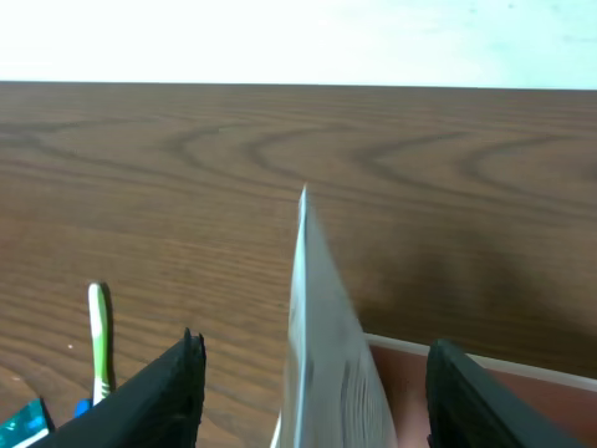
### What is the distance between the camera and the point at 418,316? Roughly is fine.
Roughly 28 cm

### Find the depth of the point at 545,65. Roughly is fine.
Roughly 36 cm

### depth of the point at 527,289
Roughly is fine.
Roughly 28 cm

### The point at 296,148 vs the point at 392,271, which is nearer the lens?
The point at 392,271

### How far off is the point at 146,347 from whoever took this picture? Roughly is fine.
Roughly 30 cm

